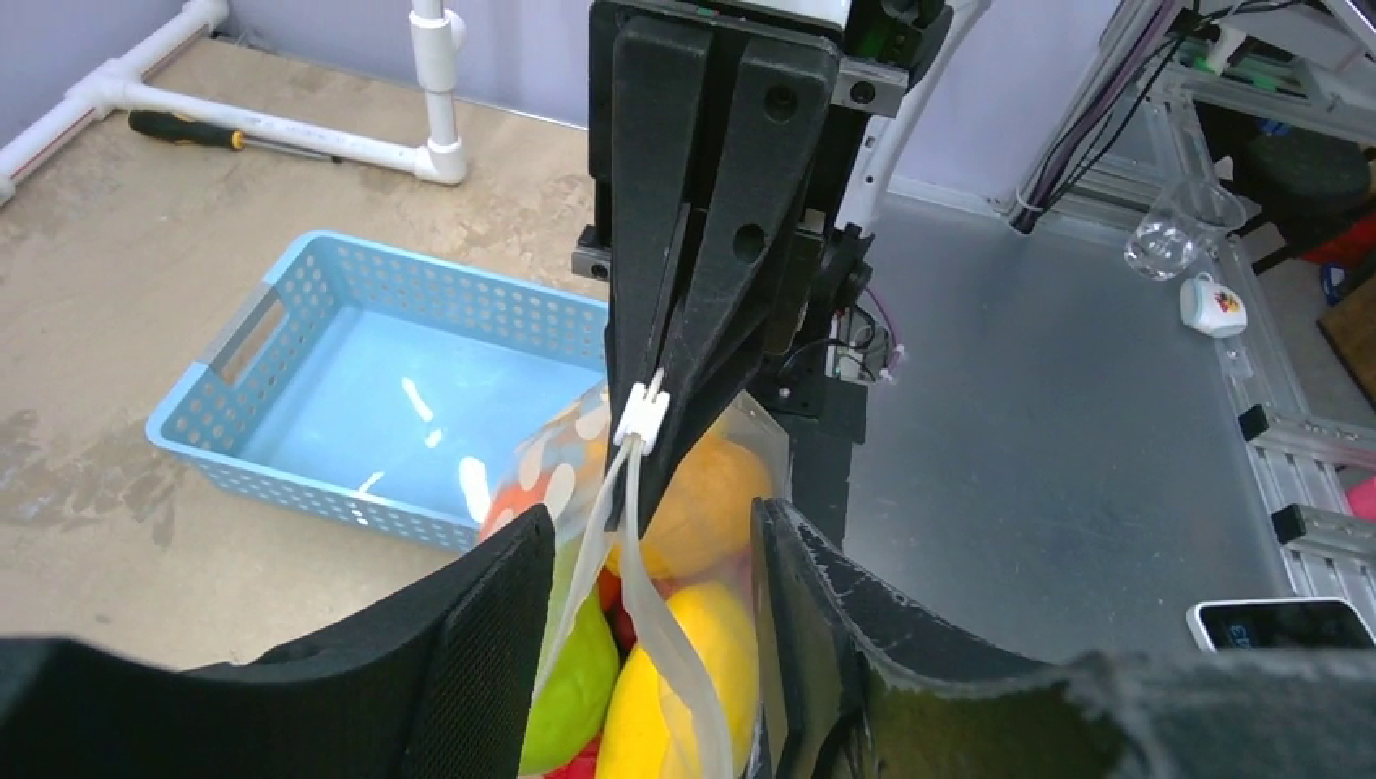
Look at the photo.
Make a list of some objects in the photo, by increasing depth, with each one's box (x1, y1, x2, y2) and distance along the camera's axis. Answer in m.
black smartphone: [1188, 597, 1376, 652], 0.563 m
blue plastic basket: [146, 232, 607, 552], 0.577 m
white pipe frame: [0, 0, 467, 206], 0.601 m
black yellow screwdriver: [128, 110, 341, 162], 0.699 m
clear glass cup: [1124, 180, 1246, 281], 0.793 m
black stool: [1199, 105, 1373, 274], 1.301 m

